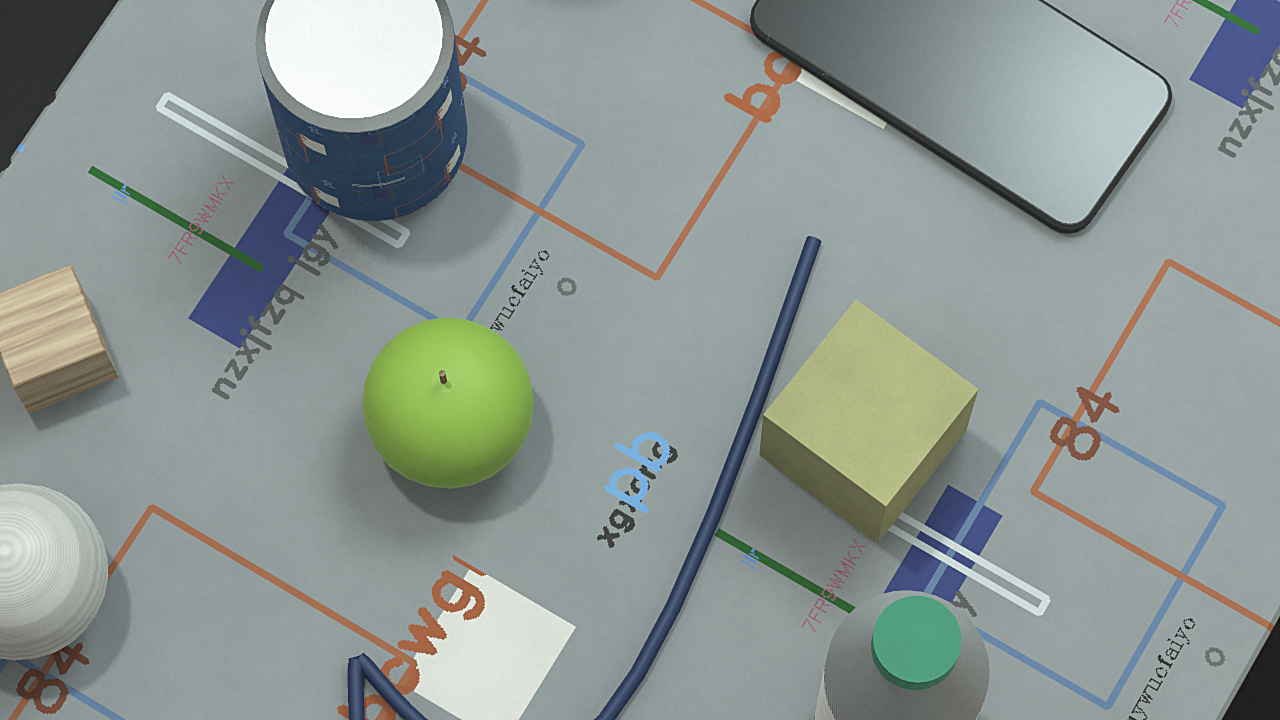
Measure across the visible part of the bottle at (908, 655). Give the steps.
Real size ≈ 5.5 cm
Edges: (827, 655), (986, 655)
Apparent size = 986 - 827 = 159 px
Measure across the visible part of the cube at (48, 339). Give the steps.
Real size ≈ 4.9 cm
Edges: (25, 282), (71, 395)
Apparent size = sqrt((71 - 25)^2 + (395 - 282)^2) = 122 px
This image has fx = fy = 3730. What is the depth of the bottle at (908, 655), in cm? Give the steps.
Depth = focal length * real size / apparent size = 3730 * 5.5 / 159 = 129.0 cm
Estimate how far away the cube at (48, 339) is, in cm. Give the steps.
Depth = focal length * real size / apparent size = 3730 * 4.9 / 122 = 149.8 cm
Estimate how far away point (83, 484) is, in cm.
145.2
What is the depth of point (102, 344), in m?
1.430
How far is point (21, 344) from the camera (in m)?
1.429
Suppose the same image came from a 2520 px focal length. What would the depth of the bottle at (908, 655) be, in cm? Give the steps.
Depth = focal length * real size / apparent size = 2520 * 5.5 / 159 = 87.2 cm
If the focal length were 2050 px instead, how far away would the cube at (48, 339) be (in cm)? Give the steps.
Depth = focal length * real size / apparent size = 2050 * 4.9 / 122 = 82.3 cm
